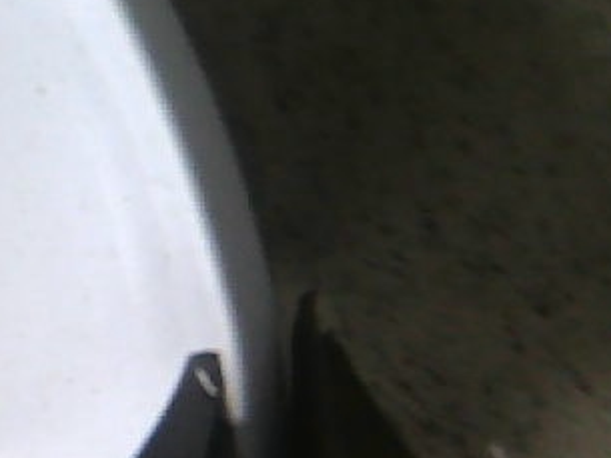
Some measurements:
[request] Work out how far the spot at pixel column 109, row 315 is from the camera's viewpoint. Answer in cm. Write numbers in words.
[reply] fourteen centimetres
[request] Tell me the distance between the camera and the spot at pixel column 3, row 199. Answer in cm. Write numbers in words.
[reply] fifteen centimetres
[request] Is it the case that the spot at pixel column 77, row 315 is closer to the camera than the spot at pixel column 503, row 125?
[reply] yes
